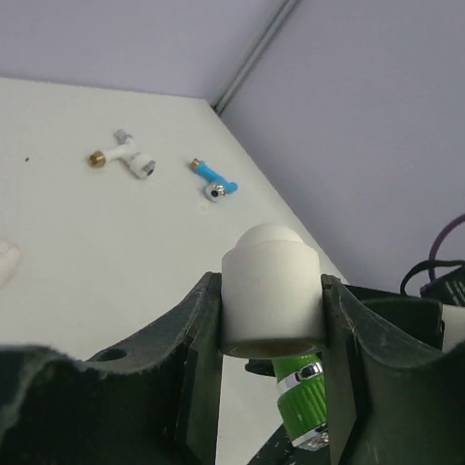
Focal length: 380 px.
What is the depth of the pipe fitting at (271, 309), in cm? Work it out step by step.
Physical size ≈ 4.7 cm
Edge pixels: (269, 224), (273, 356)
Apparent size = √((273 − 269)² + (356 − 224)²) = 132 px
Depth = focal length × physical size ÷ apparent size = 380 × 4.7 ÷ 132 = 13.5 cm
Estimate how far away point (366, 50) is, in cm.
81.9
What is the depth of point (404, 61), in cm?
78.4
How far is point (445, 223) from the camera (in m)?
0.807
